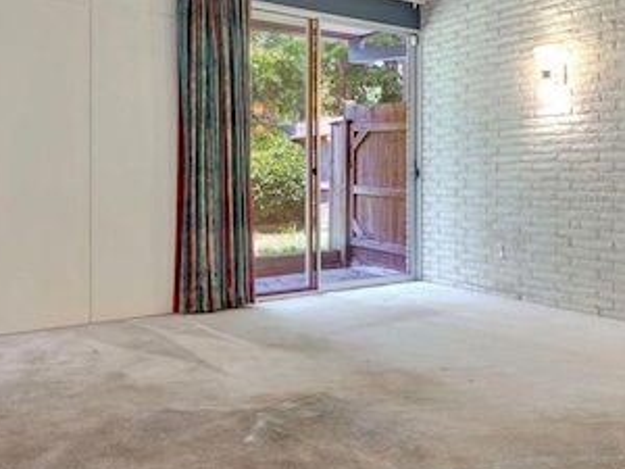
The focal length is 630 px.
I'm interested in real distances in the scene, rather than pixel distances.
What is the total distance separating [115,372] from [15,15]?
236 centimetres

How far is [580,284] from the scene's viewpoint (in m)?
4.85

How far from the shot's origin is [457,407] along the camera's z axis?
2.81 m

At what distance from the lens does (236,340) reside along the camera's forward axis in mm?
3855

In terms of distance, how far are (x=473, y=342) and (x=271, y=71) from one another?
3.43 m

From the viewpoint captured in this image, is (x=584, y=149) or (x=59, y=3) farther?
(x=584, y=149)

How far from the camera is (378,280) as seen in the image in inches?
237

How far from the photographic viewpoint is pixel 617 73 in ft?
14.9

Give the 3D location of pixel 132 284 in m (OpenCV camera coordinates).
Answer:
(-1.30, 0.35, 4.41)

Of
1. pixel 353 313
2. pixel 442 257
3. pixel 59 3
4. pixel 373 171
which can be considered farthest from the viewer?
pixel 373 171

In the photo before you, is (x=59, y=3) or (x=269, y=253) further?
(x=269, y=253)

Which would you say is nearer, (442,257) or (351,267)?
(442,257)

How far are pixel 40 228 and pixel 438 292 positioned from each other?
3.31 meters

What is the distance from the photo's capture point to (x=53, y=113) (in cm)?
400

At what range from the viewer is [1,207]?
12.6 feet

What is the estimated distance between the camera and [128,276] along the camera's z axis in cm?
439

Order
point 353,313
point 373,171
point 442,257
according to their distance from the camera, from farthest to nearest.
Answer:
point 373,171
point 442,257
point 353,313

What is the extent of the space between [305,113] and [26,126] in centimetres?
249

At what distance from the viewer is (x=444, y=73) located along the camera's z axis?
5810mm

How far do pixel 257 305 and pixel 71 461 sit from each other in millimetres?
2771

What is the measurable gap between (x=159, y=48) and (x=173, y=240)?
55.4 inches

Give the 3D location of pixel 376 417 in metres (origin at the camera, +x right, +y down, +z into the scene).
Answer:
(0.25, 0.75, 2.67)

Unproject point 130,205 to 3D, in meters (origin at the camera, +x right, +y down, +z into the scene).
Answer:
(-1.31, -0.21, 4.37)
